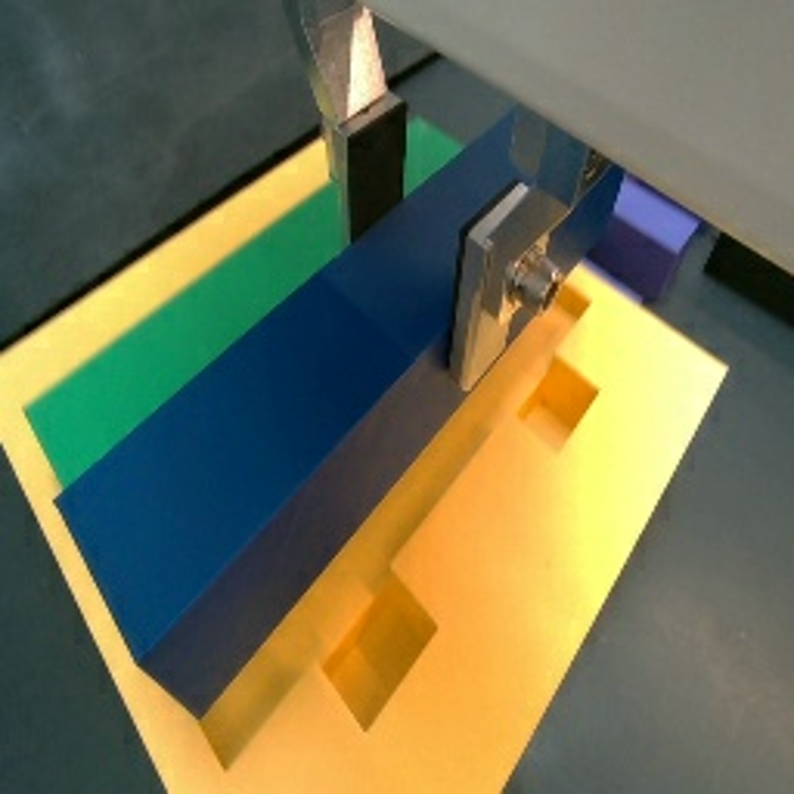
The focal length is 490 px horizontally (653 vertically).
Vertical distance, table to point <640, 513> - 5.2 centimetres
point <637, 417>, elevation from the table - 5.1 centimetres
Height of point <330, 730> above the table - 4.9 centimetres
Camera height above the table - 20.6 centimetres
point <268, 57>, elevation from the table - 3.4 centimetres
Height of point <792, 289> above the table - 1.6 centimetres
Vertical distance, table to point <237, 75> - 3.3 centimetres
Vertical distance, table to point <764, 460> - 0.0 centimetres
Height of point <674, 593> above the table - 0.0 centimetres
